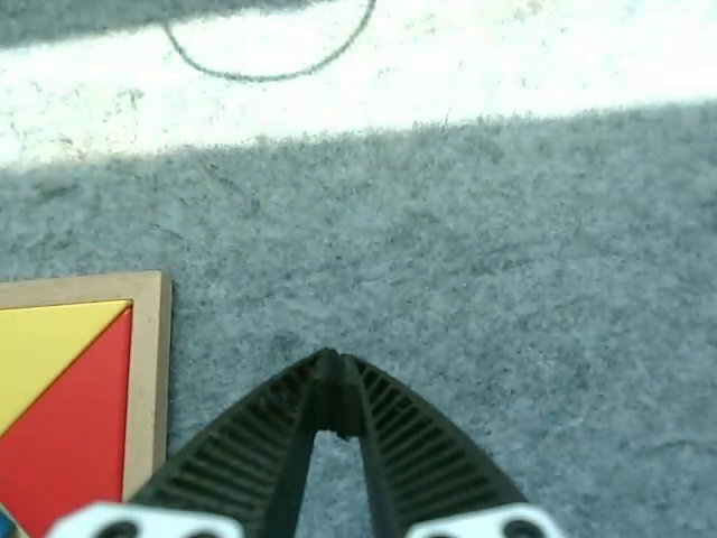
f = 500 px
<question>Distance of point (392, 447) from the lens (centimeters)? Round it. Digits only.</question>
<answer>9</answer>
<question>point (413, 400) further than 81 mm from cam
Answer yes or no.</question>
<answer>Yes.</answer>
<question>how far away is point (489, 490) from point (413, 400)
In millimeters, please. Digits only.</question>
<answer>26</answer>
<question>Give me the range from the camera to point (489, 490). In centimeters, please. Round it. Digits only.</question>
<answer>8</answer>
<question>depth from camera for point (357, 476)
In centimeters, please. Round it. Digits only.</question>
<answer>16</answer>
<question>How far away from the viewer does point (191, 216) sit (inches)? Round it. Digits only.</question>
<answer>7</answer>
